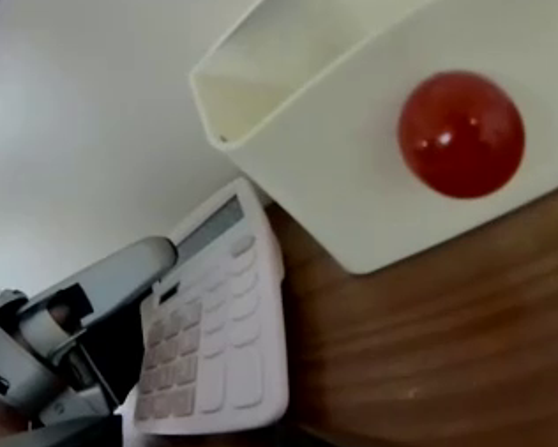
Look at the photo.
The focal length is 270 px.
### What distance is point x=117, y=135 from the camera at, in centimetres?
16.9 cm

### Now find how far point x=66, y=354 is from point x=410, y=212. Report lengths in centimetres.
18.3 cm

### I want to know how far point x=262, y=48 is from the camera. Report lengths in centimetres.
10.3 cm

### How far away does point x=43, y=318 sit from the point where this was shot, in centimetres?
10.0 cm

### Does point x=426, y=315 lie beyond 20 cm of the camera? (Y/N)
N

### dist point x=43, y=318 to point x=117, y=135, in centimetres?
13.6 cm

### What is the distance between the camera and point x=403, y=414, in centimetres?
7.8 cm

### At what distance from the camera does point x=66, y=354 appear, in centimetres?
10.6 cm

